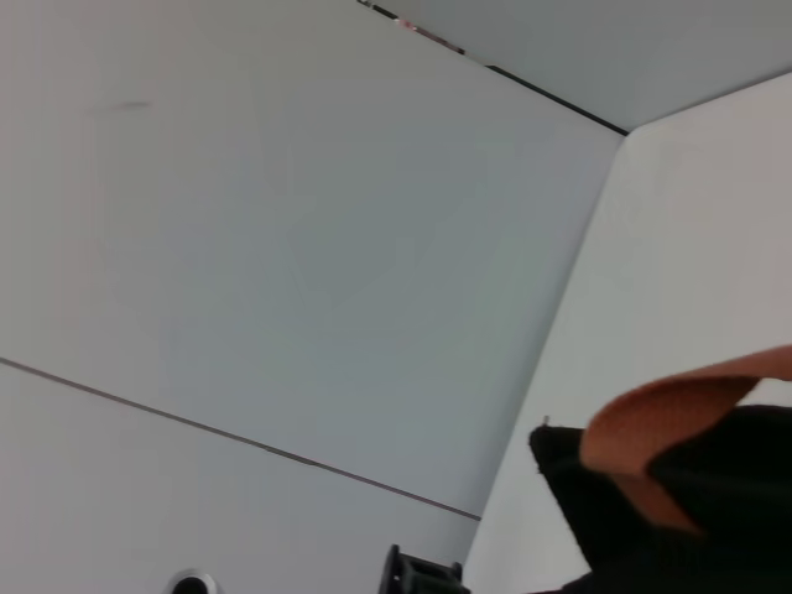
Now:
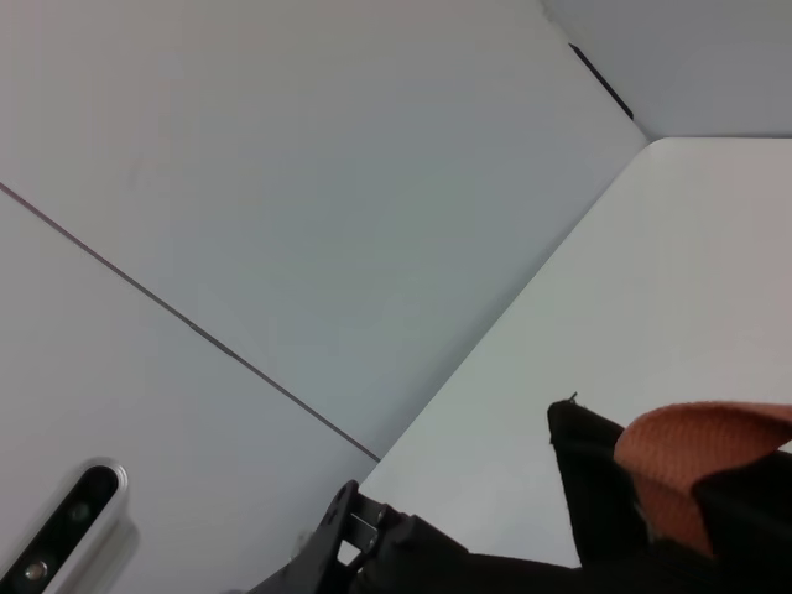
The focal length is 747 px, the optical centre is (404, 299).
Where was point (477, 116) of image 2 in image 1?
[456, 173]
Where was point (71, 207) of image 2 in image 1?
[129, 379]
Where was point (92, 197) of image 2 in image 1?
[144, 364]
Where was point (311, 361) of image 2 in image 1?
[384, 445]
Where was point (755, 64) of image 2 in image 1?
[683, 39]
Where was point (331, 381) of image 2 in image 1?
[408, 458]
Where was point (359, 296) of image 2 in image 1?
[407, 370]
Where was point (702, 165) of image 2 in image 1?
[677, 142]
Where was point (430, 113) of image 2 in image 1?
[412, 186]
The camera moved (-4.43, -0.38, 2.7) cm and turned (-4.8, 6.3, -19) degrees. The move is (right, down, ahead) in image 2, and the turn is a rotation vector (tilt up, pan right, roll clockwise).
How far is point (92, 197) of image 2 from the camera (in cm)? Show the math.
Same point in image 1: (144, 364)
Lens distortion: small
With the camera's turn undone = (144, 364) rotated by (4.8, -6.3, 19) degrees = (52, 198)
Shift in x = 52 - 92 = -40 px
Pixels from centre = 52 - 404 = -352 px
Depth = (focal length × move right - pixels from centre × move ahead) / shift = (747 × (-4.43) - (-352) × 2.7) / (-40) = (-3309.21 - (-950.4)) / (-40) = -2358.81 / (-40) = 59.0 cm
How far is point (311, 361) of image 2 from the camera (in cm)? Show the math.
Same point in image 1: (384, 445)
Lens distortion: small
With the camera's turn undone = (384, 445) rotated by (4.8, -6.3, 19) degrees = (267, 355)
Shift in x = 267 - 311 = -44 px
Pixels from centre = 267 - 404 = -137 px
Depth = (focal length × move right - pixels from centre × move ahead) / shift = (747 × (-4.43) - (-137) × 2.7) / (-44) = (-3309.21 - (-369.9)) / (-44) = -2939.31 / (-44) = 66.8 cm
